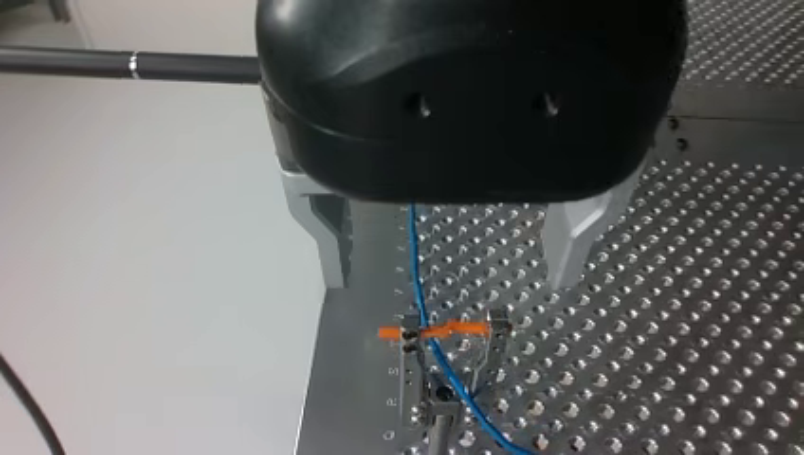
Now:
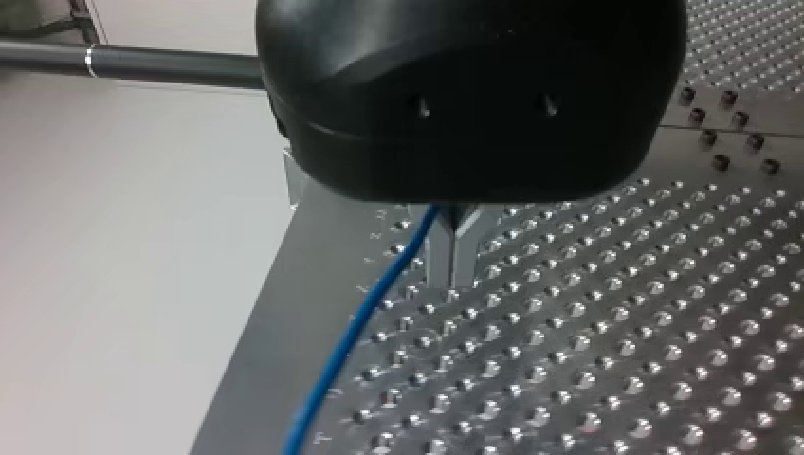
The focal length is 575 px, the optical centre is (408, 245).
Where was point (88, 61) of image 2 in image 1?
[131, 67]
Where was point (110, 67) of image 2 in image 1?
[151, 71]
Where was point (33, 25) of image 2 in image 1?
out of view
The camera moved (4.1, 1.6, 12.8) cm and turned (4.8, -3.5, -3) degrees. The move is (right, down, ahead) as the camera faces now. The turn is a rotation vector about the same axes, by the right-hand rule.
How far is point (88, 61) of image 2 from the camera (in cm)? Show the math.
In image 1: (131, 67)
Lens distortion: small
With the camera's turn undone = (131, 67) rotated by (-4.8, 3.5, 3) degrees = (187, 110)
Parallax in x = 187 - 88 = 99 px
Pixels from centre = 187 - 408 = -221 px
Depth = (focal length * move right - pixels from centre * move ahead) / parallax = (575 * 4.1 - (-221) * 12.8) / 99 = (2357.5 - (-2828.8)) / 99 = 5186.3 / 99 = 52.4 cm
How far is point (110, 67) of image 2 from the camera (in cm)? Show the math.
In image 1: (151, 71)
Lens distortion: small
With the camera's turn undone = (151, 71) rotated by (-4.8, 3.5, 3) degrees = (205, 114)
Parallax in x = 205 - 110 = 95 px
Pixels from centre = 205 - 408 = -203 px
Depth = (focal length * move right - pixels from centre * move ahead) / parallax = (575 * 4.1 - (-203) * 12.8) / 95 = (2357.5 - (-2598.4)) / 95 = 4955.9 / 95 = 52.2 cm
